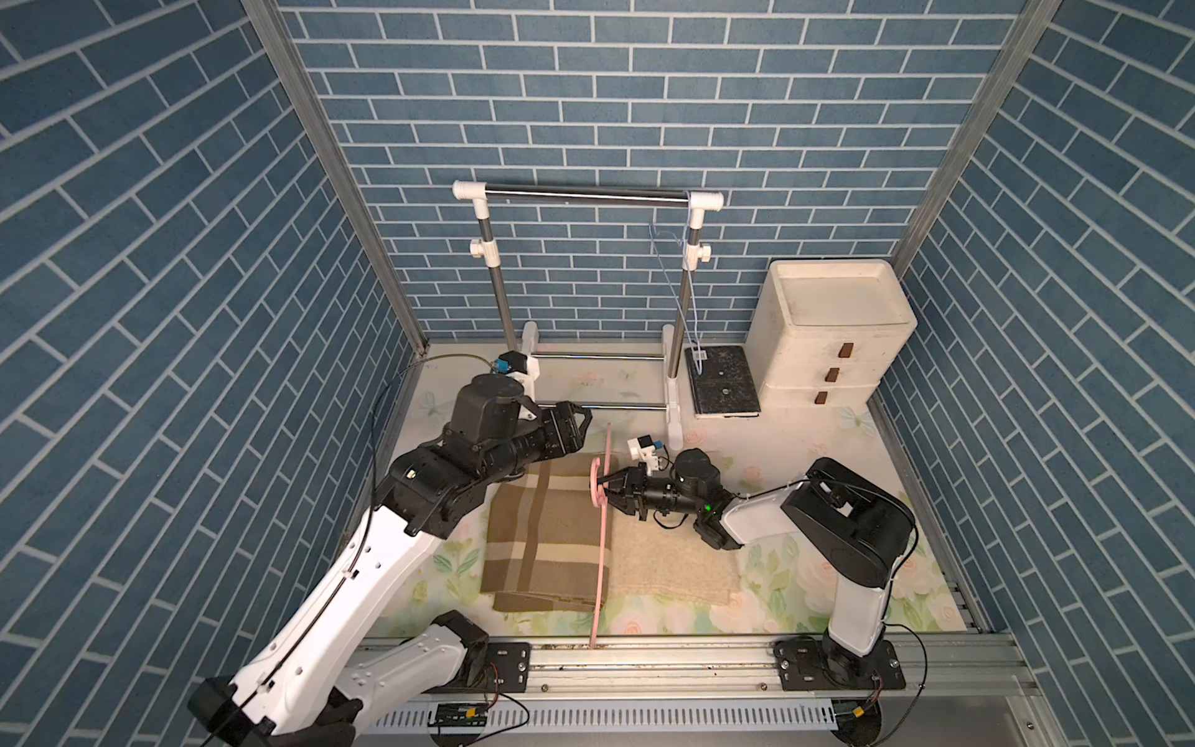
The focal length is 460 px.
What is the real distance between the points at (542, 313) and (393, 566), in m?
0.865
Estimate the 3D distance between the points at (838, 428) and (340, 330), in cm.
110.1
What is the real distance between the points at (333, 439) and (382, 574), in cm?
60.5
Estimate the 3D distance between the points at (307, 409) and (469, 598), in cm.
45.0
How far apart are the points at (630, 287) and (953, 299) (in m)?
0.683
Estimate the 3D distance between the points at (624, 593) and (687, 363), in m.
0.578
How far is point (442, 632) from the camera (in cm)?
63.6
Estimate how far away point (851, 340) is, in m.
0.932
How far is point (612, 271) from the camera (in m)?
1.103
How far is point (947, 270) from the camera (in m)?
0.933
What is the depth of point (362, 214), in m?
0.961
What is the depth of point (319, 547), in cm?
86.1
